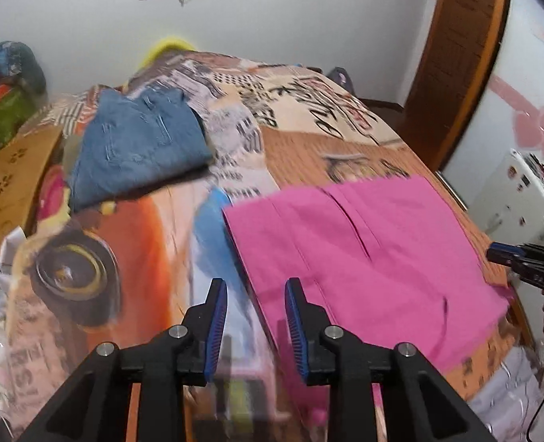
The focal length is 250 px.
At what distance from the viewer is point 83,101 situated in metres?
0.668

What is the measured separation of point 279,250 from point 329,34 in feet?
6.112

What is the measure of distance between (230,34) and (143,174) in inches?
55.92

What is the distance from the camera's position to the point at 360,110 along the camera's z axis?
545 millimetres

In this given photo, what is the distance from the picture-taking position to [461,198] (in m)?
1.149

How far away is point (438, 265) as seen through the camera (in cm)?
18.7

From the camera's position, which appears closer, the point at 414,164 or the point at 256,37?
the point at 414,164

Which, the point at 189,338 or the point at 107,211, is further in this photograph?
the point at 107,211

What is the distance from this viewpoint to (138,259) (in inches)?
9.33

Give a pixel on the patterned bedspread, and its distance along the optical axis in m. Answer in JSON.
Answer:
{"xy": [144, 246], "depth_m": 0.251}

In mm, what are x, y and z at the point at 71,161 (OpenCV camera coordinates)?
(-377, -116, 339)

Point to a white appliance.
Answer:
(523,194)

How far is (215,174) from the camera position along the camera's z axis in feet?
1.209

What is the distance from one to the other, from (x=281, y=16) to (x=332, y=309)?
1731 millimetres

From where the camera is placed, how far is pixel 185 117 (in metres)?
0.368

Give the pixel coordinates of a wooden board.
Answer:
(4, 198)

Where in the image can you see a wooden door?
(459,47)

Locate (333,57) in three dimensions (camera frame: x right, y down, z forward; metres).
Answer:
(0.492, -1.245, 1.535)

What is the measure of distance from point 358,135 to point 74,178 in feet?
1.787

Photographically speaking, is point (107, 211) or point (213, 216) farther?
point (107, 211)

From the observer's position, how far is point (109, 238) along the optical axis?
24.1 cm
